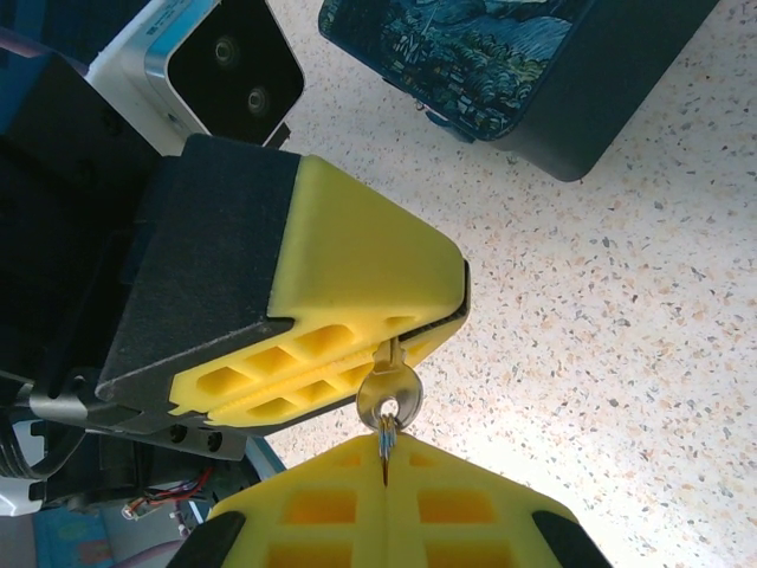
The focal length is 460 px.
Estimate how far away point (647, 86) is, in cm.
20.5
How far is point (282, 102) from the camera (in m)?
0.156
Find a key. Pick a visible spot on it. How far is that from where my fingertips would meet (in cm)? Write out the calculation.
Where the fingertips would meet: at (387, 460), depth ≈ 9.3 cm
Key: at (393, 381), depth ≈ 9.4 cm
Ahead = object depth − fingertip depth = 9.4 − 9.3 = 0.1 cm
Right of the fingertips ≈ 0.1 cm
Down from the fingertips ≈ -1.6 cm
Straight-line distance = √(ahead² + right² + down²) = √(0.1² + 0.1² + (-1.6)²) = 1.6 cm
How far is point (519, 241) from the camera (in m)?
0.251
